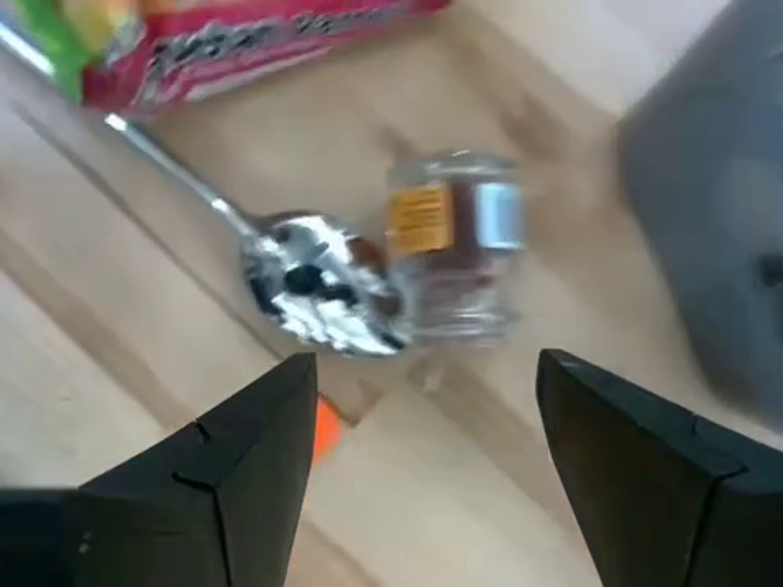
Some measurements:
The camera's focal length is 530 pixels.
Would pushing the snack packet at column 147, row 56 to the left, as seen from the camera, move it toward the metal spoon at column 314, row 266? no
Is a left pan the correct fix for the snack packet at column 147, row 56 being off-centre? yes
